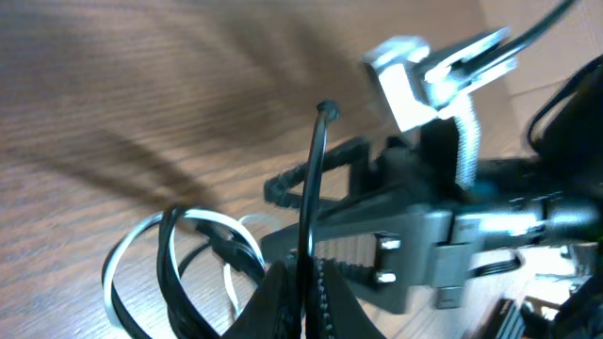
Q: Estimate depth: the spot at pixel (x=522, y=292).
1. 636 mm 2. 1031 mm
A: 1
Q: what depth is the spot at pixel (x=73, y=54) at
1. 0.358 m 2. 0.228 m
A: 2
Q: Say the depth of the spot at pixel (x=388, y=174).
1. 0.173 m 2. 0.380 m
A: 1
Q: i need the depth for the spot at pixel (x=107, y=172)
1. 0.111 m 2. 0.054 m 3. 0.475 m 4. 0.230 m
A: 4
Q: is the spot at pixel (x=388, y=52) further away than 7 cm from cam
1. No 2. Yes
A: 2
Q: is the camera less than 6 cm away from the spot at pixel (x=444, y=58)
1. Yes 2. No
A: 2
